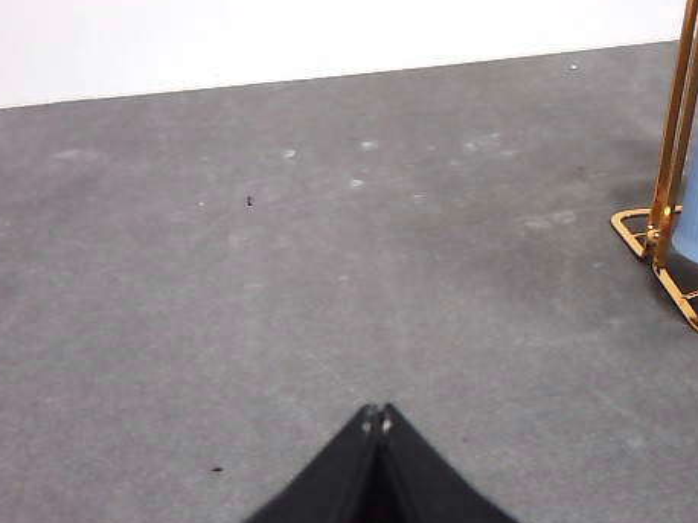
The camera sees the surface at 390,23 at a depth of 0.703 meters.
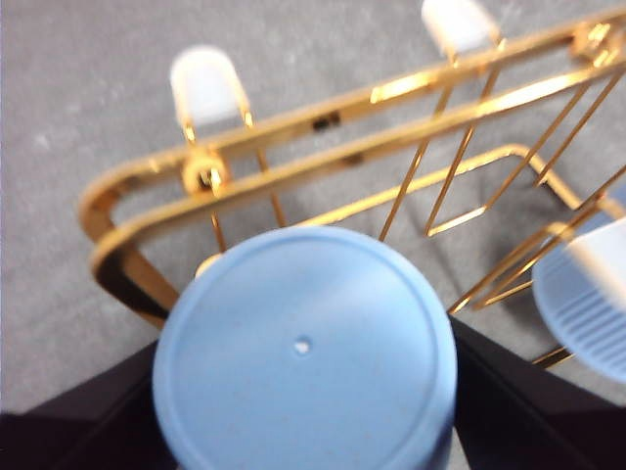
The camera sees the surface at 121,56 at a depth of 0.345 meters.
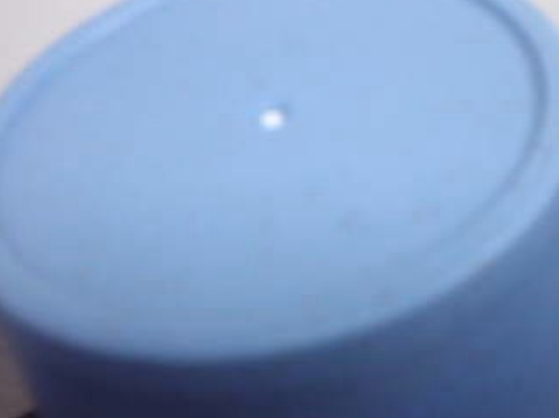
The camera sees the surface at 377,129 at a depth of 0.074 meters.
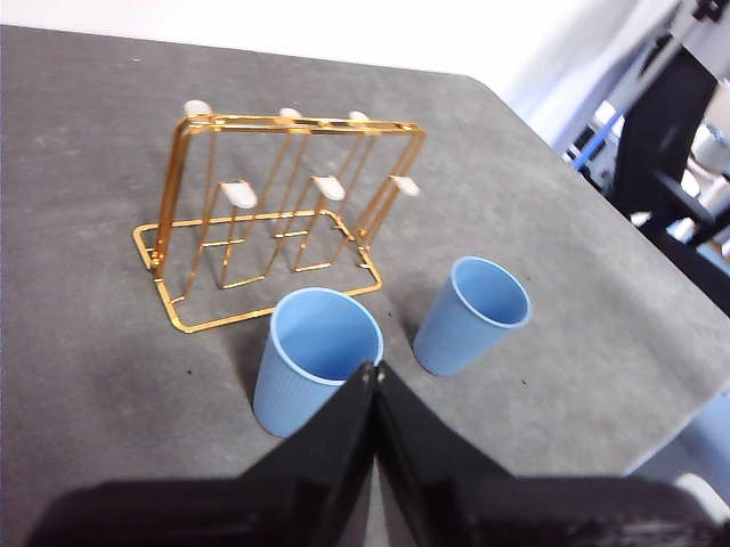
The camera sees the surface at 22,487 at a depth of 0.325 meters.
